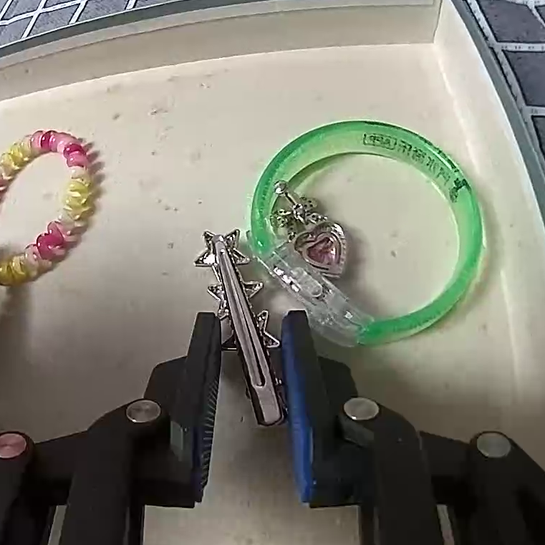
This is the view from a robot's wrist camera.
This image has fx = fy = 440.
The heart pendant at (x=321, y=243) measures 1.7 centimeters across.
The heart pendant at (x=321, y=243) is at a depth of 13.9 centimeters.
